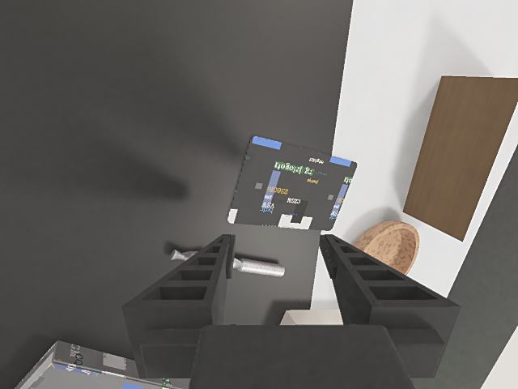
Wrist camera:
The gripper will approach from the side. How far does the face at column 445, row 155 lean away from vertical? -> 0 deg
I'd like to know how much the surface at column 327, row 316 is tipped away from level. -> 90 deg
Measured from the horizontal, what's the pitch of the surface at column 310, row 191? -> 0 deg
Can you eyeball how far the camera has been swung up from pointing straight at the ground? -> 35 deg
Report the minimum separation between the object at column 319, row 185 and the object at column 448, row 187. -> 65 millimetres
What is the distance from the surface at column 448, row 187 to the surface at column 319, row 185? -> 100 millimetres
